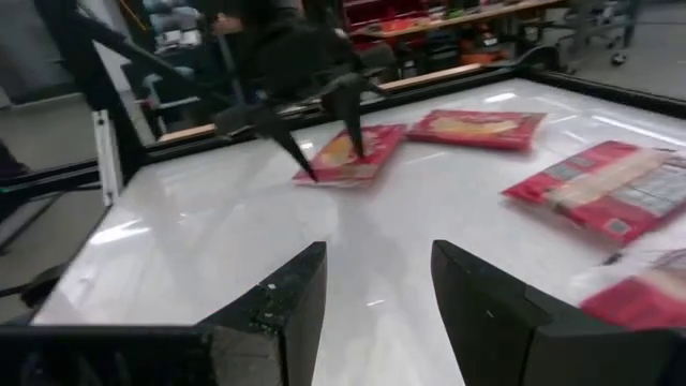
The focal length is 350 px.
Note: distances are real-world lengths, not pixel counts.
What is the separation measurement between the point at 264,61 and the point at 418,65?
264.2 cm

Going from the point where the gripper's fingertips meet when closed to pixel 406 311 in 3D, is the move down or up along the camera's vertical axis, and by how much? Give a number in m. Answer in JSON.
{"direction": "down", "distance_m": 0.062}

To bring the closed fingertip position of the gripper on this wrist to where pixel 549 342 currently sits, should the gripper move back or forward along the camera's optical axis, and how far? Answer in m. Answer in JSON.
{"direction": "back", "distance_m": 0.055}

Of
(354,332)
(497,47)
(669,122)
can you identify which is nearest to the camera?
(354,332)

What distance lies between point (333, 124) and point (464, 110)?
213mm

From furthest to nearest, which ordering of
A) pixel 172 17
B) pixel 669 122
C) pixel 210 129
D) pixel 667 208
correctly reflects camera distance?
pixel 172 17, pixel 210 129, pixel 669 122, pixel 667 208

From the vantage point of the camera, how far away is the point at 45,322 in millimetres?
289

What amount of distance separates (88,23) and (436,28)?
2716 mm

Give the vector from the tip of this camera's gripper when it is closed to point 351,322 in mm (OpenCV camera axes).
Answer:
(-6, 69, 132)

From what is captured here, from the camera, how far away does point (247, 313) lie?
0.06 meters

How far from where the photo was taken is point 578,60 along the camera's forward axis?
3251mm

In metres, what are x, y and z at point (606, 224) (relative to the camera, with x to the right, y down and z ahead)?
(0.200, 0.022, 0.263)

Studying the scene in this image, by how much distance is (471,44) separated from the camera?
111.23 inches

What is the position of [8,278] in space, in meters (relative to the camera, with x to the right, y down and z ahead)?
(-1.790, 0.441, 1.835)

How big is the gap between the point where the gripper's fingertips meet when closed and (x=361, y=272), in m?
0.18

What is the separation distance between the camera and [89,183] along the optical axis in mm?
577

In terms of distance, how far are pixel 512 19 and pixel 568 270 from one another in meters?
3.46

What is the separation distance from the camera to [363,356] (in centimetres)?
21.7

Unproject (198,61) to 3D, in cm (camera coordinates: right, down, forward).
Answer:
(-96.1, -88.7, 228.9)

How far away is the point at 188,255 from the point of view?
340 mm

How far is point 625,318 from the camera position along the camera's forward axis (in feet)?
0.64

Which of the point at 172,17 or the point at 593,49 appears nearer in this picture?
the point at 172,17

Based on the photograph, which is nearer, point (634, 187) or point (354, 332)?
point (354, 332)

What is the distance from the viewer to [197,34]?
7.608 feet

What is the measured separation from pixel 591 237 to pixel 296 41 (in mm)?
276

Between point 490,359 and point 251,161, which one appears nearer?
point 490,359

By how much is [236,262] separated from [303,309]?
26.7 centimetres
